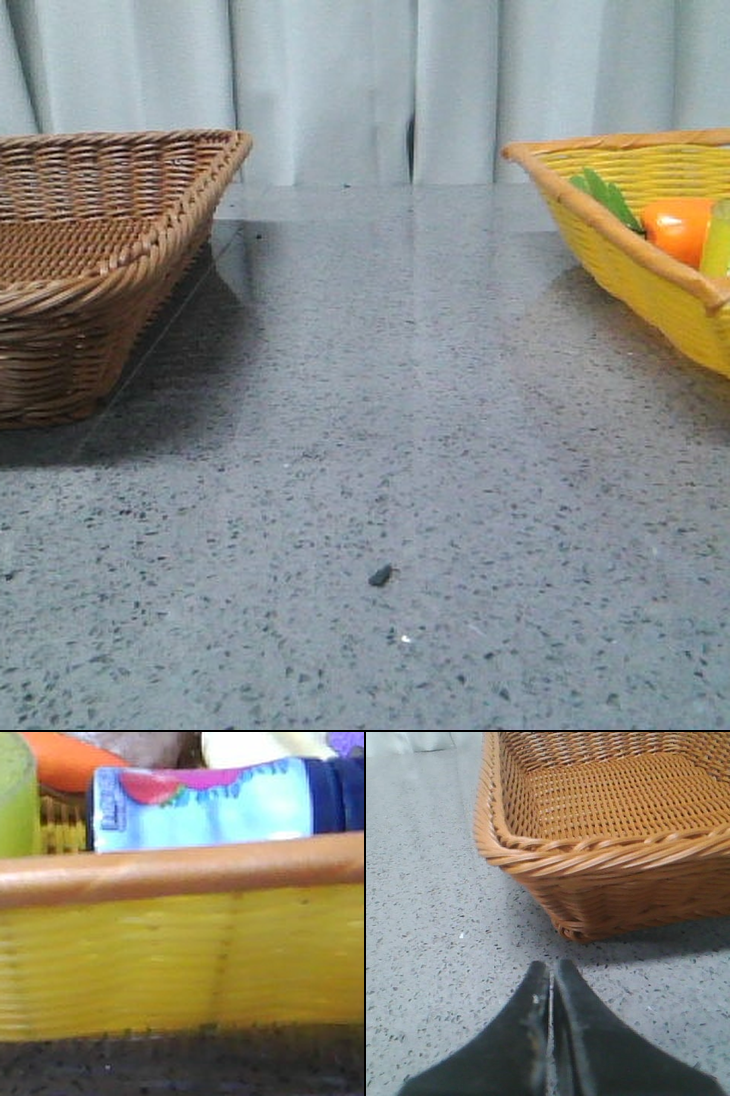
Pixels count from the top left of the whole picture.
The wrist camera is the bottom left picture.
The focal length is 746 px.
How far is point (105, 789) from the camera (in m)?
0.215
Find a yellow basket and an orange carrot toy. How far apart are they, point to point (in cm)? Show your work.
Yellow basket: pixel (62, 962), depth ≈ 16.0 cm
Orange carrot toy: pixel (67, 755), depth ≈ 29.6 cm
Difference across the image ≈ 8.8 cm
Depth difference = 29.6 - 16.0 = 13.6 cm
Distance = √(difference across the image² + depth difference²) = √(8.8² + 13.6²) = 16.2 cm
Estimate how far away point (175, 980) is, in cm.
17.0
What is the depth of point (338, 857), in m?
0.136
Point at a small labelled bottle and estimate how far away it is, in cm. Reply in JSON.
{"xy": [228, 801], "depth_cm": 21.4}
